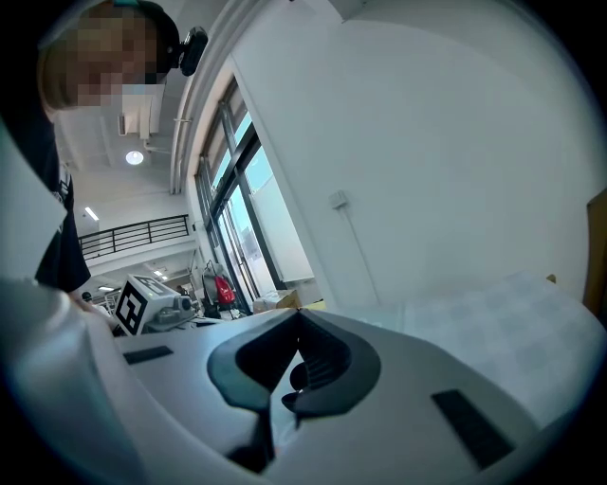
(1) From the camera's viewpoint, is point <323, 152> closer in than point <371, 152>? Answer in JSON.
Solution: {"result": false}
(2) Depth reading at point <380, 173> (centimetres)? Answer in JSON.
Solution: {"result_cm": 58.3}
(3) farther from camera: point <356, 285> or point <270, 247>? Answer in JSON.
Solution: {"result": "point <270, 247>"}
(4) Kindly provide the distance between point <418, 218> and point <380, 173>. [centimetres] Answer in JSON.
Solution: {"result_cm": 26.3}
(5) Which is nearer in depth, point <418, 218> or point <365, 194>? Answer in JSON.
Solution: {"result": "point <418, 218>"}
